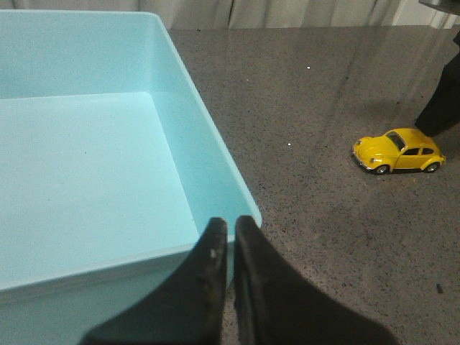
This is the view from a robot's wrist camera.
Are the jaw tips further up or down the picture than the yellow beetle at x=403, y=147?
down
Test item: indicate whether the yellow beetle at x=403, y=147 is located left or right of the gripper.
right
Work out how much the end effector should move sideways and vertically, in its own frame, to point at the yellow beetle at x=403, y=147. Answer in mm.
right: 202 millimeters / down: 60 millimeters
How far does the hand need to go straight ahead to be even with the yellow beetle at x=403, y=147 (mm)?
286 millimeters
